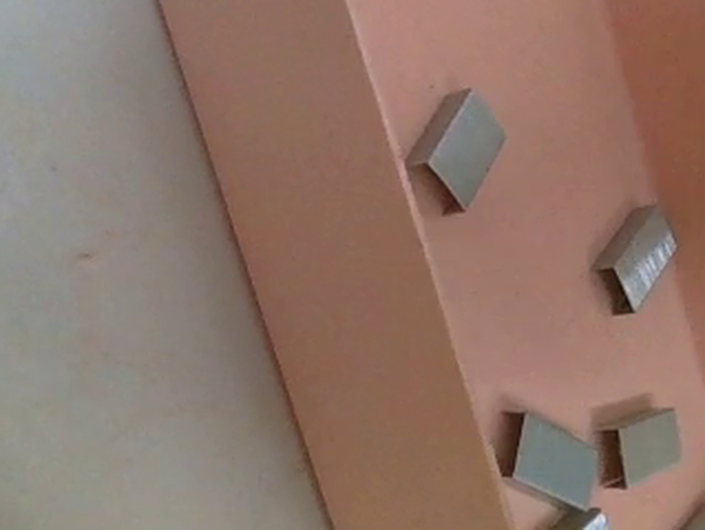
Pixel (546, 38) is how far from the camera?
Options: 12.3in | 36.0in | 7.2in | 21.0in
7.2in
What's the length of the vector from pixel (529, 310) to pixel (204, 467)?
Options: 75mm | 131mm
75mm
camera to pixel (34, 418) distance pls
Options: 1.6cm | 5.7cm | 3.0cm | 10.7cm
10.7cm
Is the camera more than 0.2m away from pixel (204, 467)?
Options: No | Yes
No
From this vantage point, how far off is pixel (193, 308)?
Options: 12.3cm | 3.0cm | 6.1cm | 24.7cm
12.3cm
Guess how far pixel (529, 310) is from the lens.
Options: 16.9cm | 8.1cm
16.9cm
